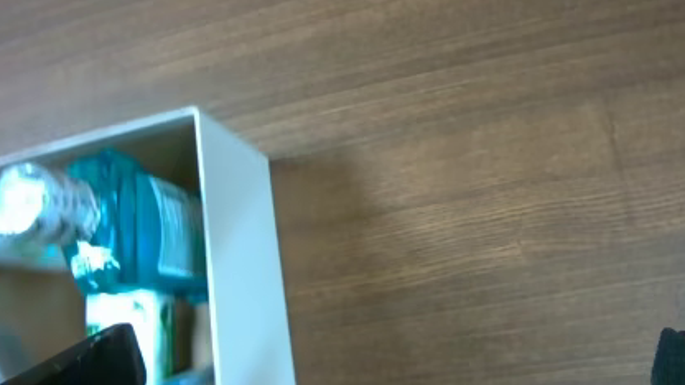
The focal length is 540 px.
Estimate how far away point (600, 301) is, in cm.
33.8
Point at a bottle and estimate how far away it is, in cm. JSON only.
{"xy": [122, 221], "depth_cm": 26.4}
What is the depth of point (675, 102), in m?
0.369
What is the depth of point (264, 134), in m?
0.411
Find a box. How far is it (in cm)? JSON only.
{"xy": [183, 147], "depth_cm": 34.4}
